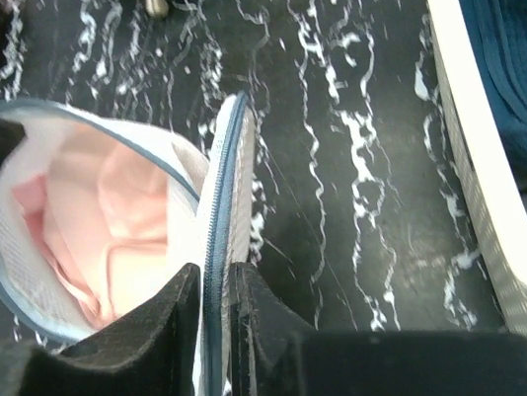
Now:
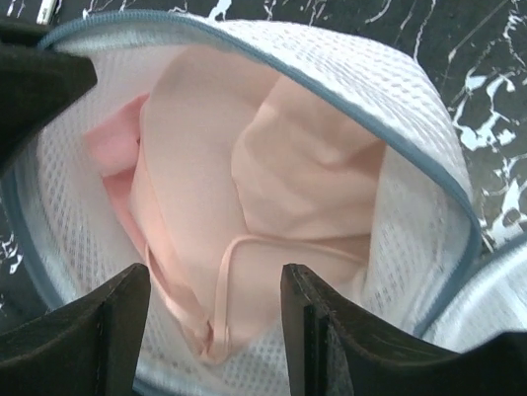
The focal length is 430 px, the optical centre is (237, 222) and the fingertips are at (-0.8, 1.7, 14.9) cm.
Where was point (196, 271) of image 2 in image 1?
[87, 269]
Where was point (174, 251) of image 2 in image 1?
[72, 258]
